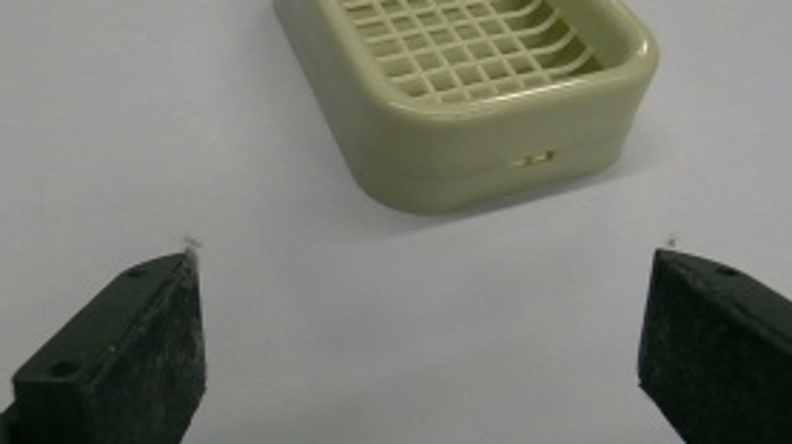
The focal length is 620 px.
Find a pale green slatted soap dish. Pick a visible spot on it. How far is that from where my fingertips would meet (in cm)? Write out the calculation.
Where the fingertips would meet: at (411, 294), depth ≈ 11.4 cm
Pale green slatted soap dish: at (477, 58), depth ≈ 18.9 cm
Forward = object depth - fingertip depth = 18.9 - 11.4 = 7.5 cm
Right of the fingertips ≈ 2.6 cm
Down from the fingertips ≈ -6.7 cm
Straight-line distance = sqrt(forward^2 + right^2 + down^2) = sqrt(7.5^2 + 2.6^2 + (-6.7)^2) = 10.4 cm
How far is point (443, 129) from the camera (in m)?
0.15
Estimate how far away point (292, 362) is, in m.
0.14
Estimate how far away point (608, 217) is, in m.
0.17
